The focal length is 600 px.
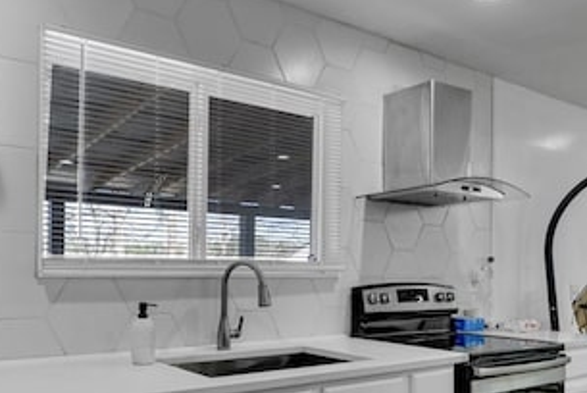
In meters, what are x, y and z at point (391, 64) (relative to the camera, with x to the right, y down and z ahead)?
(0.50, -0.69, 3.42)

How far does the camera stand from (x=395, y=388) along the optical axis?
226cm

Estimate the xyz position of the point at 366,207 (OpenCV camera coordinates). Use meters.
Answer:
(0.36, 0.06, 3.17)

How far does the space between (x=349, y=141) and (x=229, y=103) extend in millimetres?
728

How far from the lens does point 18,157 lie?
1.97 metres

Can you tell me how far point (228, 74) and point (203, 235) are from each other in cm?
72

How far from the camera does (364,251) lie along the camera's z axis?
10.3ft

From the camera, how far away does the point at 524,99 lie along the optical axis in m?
4.33

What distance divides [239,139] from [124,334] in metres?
1.00

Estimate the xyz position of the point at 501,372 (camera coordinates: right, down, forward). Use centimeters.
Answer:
(86, 75, 261)

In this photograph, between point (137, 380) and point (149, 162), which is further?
point (149, 162)

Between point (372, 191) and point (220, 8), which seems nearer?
point (220, 8)

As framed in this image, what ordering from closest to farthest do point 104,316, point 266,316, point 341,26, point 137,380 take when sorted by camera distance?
point 137,380 < point 104,316 < point 266,316 < point 341,26

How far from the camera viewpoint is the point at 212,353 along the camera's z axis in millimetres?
2296

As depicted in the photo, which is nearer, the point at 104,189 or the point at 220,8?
the point at 104,189

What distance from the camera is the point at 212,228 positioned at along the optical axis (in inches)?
99.5

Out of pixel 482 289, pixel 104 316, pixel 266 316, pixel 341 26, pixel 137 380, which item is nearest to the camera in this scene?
pixel 137 380

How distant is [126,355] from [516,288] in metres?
2.85

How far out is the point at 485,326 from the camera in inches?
135

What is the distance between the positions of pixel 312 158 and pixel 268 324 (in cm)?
84

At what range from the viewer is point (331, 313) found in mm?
2928

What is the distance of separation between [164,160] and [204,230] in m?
0.33

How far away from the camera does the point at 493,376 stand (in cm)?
257
